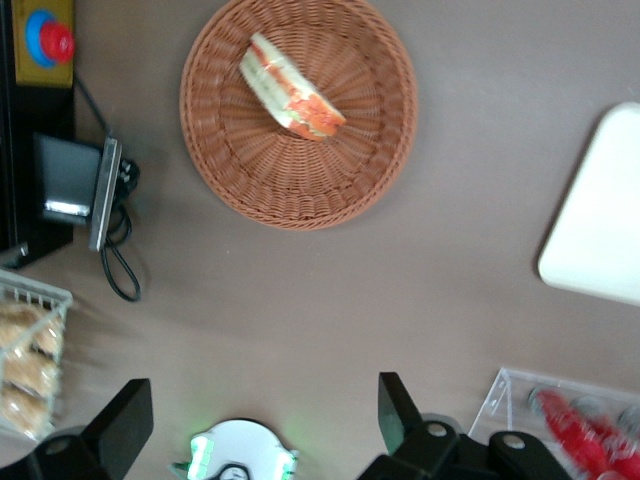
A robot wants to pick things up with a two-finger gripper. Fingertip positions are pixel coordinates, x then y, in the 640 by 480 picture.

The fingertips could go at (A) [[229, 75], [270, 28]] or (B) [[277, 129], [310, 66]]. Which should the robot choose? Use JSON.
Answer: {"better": "B", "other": "slips"}

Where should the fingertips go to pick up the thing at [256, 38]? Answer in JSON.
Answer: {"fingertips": [[260, 115], [305, 64]]}

